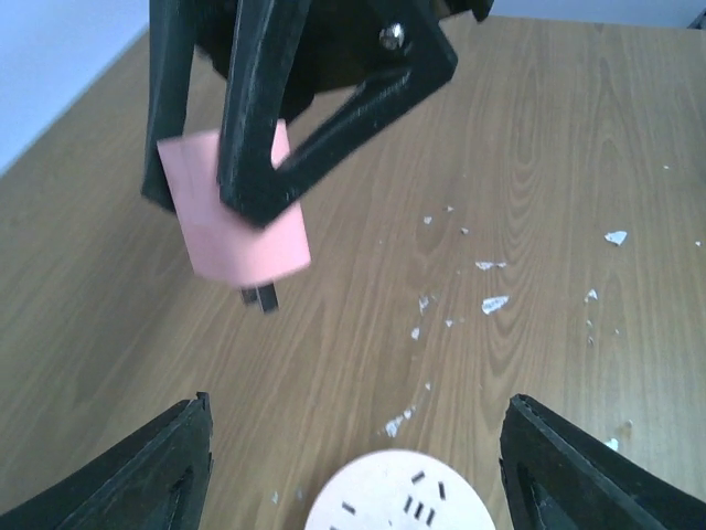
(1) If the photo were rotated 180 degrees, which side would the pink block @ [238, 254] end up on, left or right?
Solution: right
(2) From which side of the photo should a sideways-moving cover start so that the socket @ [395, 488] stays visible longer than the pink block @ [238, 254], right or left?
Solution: left
